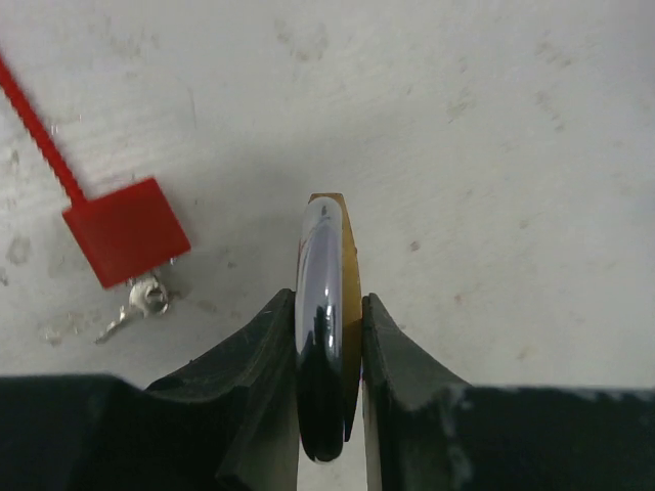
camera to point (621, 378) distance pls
approximately 313 mm
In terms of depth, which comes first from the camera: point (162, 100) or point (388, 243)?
point (162, 100)
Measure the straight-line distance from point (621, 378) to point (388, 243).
approximately 229 mm
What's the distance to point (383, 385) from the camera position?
approximately 71 mm
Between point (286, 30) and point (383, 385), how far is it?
approximately 169 mm
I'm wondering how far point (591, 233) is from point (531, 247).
approximately 55 mm
